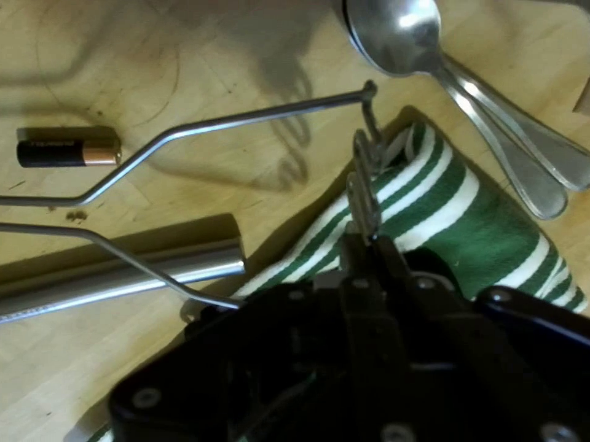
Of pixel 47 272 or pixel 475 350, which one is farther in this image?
pixel 47 272

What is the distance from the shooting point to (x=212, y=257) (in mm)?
250

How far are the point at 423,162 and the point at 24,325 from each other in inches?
9.91

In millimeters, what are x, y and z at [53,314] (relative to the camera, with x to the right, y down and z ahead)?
(-146, 57, 269)

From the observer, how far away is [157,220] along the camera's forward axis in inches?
10.10

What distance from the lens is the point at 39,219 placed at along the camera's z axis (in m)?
0.247

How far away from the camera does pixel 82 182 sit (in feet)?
0.796

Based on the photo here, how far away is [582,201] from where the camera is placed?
288 mm

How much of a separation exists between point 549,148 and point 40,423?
367 mm

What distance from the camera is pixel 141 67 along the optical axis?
0.227m

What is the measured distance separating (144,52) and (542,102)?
22.0 cm

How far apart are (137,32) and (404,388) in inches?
8.28

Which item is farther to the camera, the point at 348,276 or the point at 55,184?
the point at 55,184

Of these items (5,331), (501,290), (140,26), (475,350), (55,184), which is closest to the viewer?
(475,350)

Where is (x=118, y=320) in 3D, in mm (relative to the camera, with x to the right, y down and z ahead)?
(-110, 62, 276)

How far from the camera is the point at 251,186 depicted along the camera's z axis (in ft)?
0.843

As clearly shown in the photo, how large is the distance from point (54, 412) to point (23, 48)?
22.8cm

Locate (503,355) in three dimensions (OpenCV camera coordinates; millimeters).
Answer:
(42, 27, 93)

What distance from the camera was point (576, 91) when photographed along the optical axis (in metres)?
0.262

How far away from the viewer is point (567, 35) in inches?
9.85

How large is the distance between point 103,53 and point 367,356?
0.668 feet

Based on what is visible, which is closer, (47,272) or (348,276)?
(348,276)

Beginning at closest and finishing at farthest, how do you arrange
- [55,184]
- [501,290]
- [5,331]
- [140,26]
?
1. [501,290]
2. [140,26]
3. [55,184]
4. [5,331]
